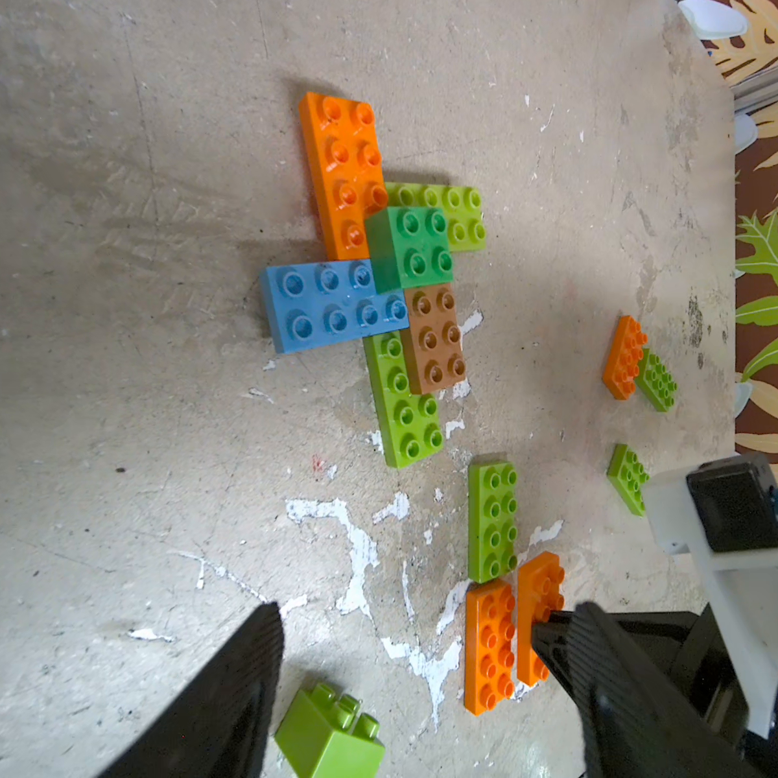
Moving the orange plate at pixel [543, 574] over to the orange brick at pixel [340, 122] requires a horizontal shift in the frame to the left.
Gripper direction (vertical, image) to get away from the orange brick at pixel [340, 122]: down.
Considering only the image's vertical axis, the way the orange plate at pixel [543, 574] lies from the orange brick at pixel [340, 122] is down.
